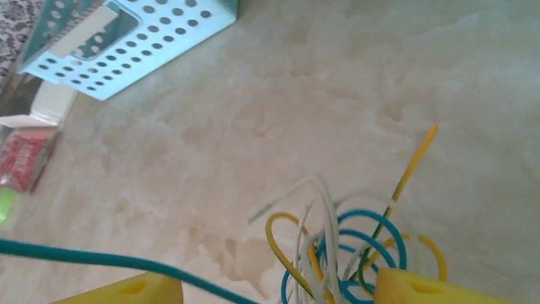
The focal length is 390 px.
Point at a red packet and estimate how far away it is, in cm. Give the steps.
Pixel: (23, 155)
Edge pixels: (8, 188), (35, 129)
Size in pixels = sqrt((35 - 8)**2 + (188 - 129)**2) = 65 px
Real size ~ 7.8 cm
Depth = focal length * real size / size in pixels = 390 * 7.8 / 65 = 46.8 cm
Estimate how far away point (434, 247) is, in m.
0.157
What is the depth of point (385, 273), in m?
0.087
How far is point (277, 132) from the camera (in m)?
0.238
